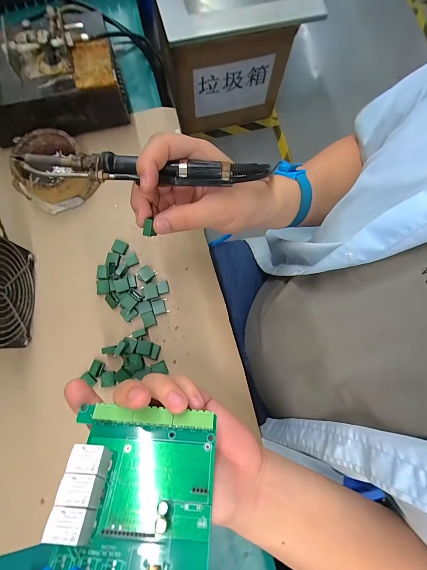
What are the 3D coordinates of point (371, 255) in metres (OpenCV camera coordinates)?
(0.130, -0.024, 0.234)

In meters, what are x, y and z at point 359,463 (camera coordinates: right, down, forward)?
(0.121, 0.148, 0.237)

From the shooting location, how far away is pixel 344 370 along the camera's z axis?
0.868ft

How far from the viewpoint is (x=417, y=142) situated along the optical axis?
21.8cm

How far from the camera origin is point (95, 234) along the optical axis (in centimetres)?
37.8

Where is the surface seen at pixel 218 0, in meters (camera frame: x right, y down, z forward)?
(0.015, -0.924, 0.925)

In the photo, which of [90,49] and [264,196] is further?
[90,49]

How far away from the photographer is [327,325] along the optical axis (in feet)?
0.91

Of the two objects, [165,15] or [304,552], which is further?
[165,15]

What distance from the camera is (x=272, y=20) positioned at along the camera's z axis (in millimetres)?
861

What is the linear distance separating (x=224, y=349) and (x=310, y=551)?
0.640ft

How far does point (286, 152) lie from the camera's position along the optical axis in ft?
4.30

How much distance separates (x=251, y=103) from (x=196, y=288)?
1.13 metres

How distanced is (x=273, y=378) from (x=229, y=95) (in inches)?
45.06

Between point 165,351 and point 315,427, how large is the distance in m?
0.18

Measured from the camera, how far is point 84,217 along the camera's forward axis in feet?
1.25

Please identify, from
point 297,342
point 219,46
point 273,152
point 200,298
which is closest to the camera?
point 297,342

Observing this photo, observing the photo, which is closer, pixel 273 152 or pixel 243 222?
pixel 243 222

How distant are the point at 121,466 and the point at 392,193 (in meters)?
0.29

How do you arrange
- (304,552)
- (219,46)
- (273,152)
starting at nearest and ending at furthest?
(304,552) < (219,46) < (273,152)

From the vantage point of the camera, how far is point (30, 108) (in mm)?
340

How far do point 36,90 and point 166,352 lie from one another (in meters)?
0.34

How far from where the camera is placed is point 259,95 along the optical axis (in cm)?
115.5
